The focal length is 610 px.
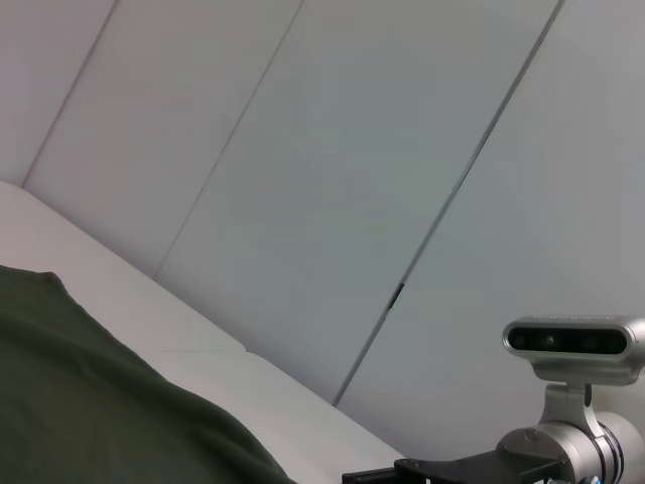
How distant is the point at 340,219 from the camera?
0.980 m

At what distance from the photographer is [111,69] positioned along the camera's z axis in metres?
1.165

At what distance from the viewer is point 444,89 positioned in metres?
0.949

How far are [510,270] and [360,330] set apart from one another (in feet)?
0.776

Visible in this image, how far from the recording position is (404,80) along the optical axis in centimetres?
97.7

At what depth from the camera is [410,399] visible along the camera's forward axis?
0.892 metres

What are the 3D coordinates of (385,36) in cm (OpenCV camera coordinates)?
(11.2, -34.0, 100.1)

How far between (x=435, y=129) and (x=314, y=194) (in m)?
0.216

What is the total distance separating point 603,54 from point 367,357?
0.546 m

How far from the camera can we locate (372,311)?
935 mm

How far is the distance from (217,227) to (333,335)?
28.3 centimetres

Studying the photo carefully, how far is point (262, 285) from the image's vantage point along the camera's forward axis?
1.010m

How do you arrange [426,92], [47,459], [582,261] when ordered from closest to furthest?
[47,459]
[582,261]
[426,92]

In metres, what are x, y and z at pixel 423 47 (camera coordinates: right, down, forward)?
(0.170, -0.313, 0.973)

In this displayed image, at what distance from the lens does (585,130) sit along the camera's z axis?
2.826 ft

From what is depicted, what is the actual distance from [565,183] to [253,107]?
0.524 m

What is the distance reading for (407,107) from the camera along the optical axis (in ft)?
3.174

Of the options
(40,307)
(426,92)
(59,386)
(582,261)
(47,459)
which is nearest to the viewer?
(47,459)

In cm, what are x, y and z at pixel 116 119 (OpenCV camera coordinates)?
(-37.1, -23.6, 115.0)

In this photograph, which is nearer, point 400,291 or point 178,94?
point 400,291

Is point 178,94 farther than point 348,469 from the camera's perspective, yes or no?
Yes

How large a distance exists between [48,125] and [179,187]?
1.007 feet

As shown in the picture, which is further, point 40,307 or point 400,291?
point 400,291
